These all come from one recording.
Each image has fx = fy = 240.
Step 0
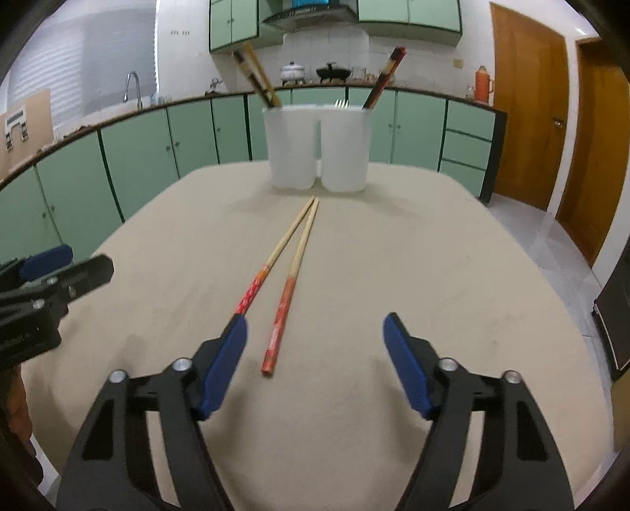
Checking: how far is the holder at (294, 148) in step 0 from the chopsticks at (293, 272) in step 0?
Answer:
19.9 cm
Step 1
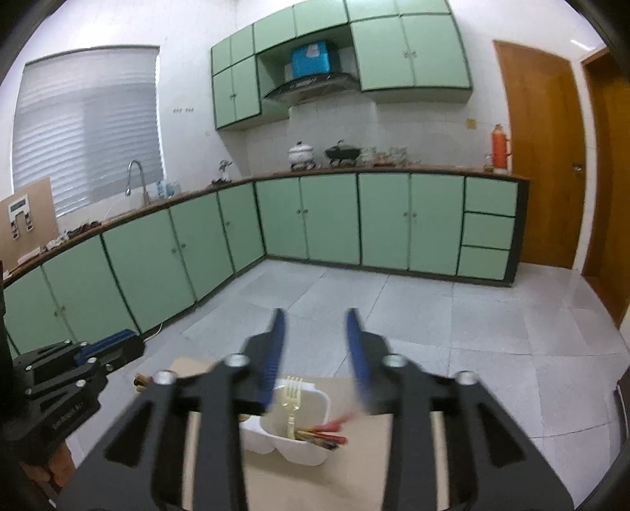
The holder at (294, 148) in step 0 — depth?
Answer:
30.8 cm
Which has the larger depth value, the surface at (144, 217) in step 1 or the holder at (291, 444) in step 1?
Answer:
The surface at (144, 217) in step 1
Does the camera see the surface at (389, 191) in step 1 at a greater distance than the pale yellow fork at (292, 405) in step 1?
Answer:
Yes
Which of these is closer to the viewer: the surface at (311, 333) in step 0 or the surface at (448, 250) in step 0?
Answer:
The surface at (311, 333) in step 0
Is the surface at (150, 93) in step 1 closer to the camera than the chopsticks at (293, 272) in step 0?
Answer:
No
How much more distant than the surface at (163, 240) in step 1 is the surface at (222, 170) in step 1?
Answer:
85.6 cm
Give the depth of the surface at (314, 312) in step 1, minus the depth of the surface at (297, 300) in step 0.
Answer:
126.1 cm
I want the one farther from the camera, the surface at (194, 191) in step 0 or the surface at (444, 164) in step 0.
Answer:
The surface at (444, 164) in step 0
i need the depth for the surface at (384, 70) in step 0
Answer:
21.6 cm
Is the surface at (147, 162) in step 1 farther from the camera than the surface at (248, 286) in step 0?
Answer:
Yes
